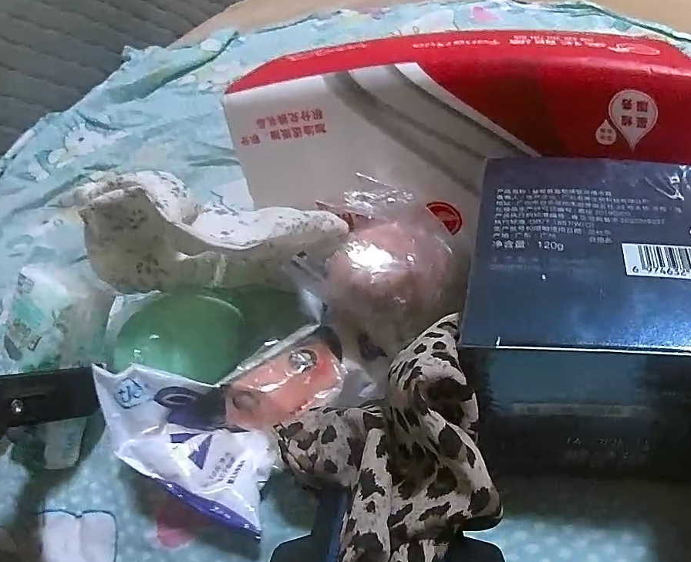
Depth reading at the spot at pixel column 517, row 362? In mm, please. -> 95 mm
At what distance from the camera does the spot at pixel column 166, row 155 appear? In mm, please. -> 364 mm
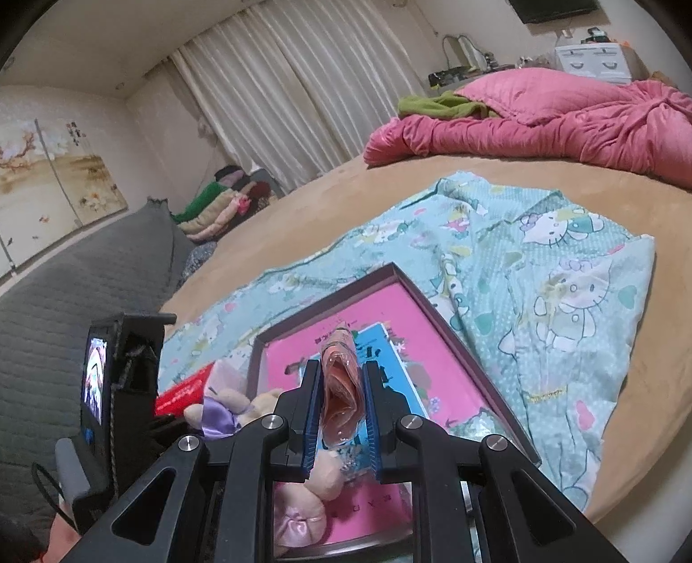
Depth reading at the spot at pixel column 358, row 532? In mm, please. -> 138 mm
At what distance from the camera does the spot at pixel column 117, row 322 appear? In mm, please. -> 95 mm
